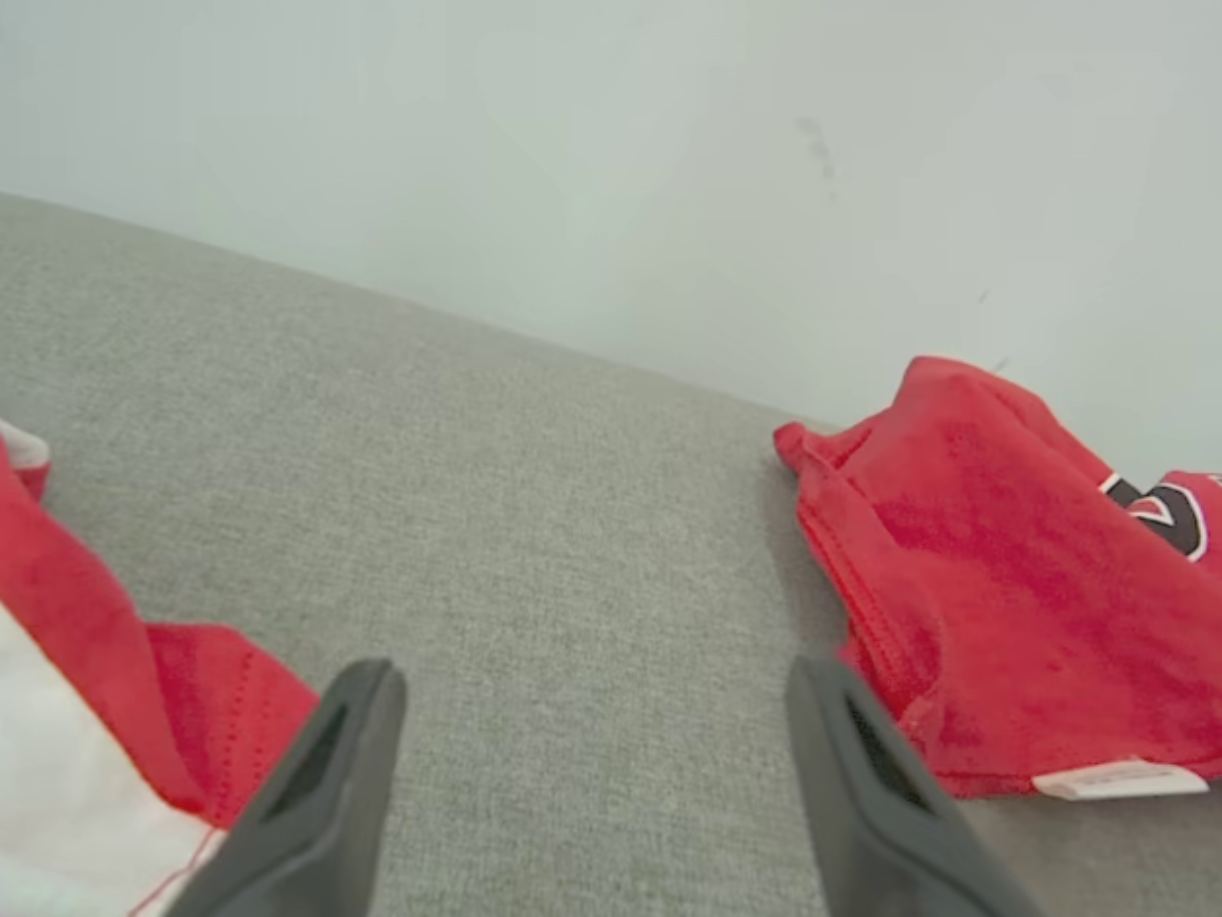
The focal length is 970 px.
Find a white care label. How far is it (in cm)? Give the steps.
Position in the image: (1131, 777)
Edges: (1033, 783), (1197, 774)
Apparent size = sqrt((1197 - 1033)**2 + (783 - 774)**2) = 164 px
Physical size ~ 3.7 cm
Distance from the camera = focal length * physical size / apparent size = 970 * 3.7 / 164 = 21.9 cm
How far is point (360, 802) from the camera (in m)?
0.088
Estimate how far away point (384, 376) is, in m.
0.308
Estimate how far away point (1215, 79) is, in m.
0.480
